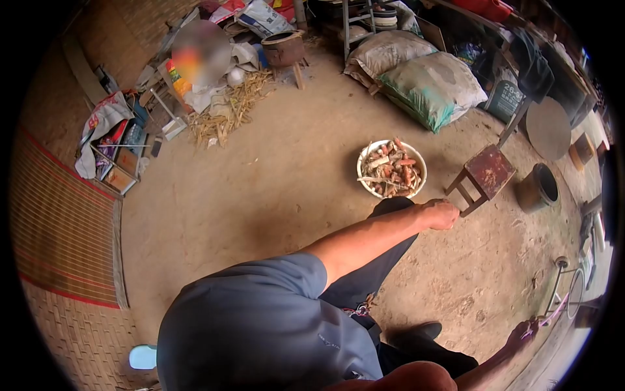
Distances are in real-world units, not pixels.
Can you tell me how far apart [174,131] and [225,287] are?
2.04 m

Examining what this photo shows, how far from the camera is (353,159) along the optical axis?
44.39 inches

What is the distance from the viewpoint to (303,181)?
1.11 m

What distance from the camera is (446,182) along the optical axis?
3.082ft

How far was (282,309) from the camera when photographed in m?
0.19

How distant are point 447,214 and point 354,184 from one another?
665mm

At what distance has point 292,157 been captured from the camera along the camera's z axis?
1.20 metres

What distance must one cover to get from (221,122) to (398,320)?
5.887 ft

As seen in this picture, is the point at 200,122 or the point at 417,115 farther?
the point at 200,122

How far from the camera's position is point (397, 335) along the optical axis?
685 mm

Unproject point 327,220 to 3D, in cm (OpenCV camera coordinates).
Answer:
(6.7, 12.0, 100.0)

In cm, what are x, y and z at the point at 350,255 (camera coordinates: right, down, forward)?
(6.9, 11.1, 36.4)

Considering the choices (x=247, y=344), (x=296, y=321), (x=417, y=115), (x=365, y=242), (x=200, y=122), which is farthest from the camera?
(x=200, y=122)

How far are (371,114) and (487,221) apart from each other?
3.296ft

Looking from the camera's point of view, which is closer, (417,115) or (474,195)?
(474,195)

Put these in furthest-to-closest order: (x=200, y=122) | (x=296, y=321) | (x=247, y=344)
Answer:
(x=200, y=122) → (x=296, y=321) → (x=247, y=344)

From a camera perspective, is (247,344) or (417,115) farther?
(417,115)

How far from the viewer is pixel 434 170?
0.99 meters

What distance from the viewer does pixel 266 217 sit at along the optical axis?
1075mm

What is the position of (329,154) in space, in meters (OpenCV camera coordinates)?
(0.090, -0.245, 1.156)

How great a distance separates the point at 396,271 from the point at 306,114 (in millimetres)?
1142

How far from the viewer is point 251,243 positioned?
1014 mm

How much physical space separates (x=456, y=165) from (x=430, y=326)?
900mm
